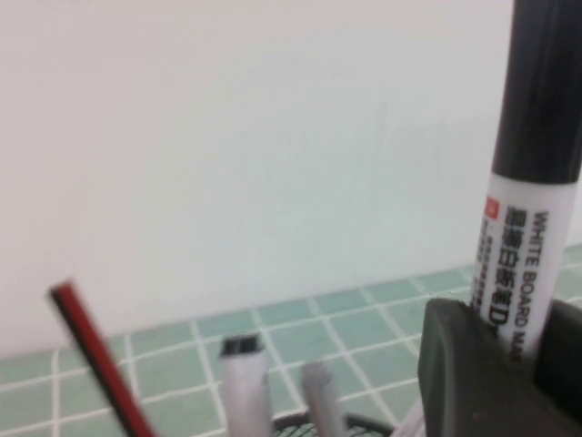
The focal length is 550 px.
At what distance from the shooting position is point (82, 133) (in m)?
0.368

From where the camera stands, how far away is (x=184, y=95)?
0.379 metres

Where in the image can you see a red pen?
(95, 359)

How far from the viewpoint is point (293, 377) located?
0.375 metres

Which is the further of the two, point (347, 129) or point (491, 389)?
point (347, 129)

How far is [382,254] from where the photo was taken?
0.485 metres

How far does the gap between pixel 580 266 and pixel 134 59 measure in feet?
1.396

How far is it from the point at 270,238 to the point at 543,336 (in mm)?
350

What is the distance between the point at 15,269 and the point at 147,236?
0.091 m

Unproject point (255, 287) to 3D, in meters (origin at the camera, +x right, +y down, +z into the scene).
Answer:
(-0.024, 0.051, 0.458)

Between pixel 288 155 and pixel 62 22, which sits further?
pixel 288 155

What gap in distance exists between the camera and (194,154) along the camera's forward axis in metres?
0.397

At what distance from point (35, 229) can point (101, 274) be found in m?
0.056

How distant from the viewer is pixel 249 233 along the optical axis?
43.6 centimetres

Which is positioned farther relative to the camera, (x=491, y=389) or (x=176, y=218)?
(x=176, y=218)

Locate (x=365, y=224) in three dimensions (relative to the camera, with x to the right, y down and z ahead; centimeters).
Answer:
(6.8, -0.1, 46.7)

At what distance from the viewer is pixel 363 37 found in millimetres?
401

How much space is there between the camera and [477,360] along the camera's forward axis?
84 mm
